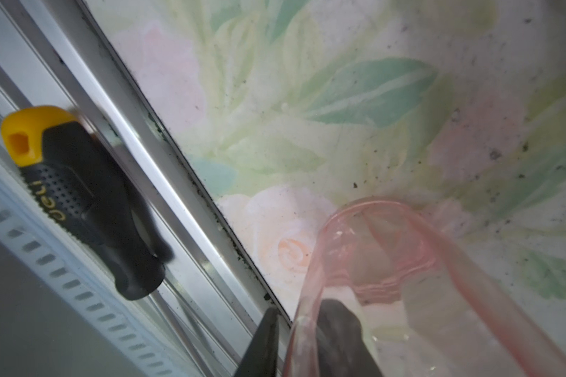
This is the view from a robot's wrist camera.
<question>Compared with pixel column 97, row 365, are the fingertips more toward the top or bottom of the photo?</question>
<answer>top</answer>
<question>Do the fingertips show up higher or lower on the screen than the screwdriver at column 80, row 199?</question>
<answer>lower</answer>
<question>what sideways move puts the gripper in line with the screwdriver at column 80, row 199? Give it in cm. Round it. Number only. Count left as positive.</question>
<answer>10</answer>
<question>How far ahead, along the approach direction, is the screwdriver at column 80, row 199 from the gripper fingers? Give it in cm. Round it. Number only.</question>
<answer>3</answer>
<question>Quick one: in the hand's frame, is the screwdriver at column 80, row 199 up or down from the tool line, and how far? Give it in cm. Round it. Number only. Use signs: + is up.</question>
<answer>4</answer>
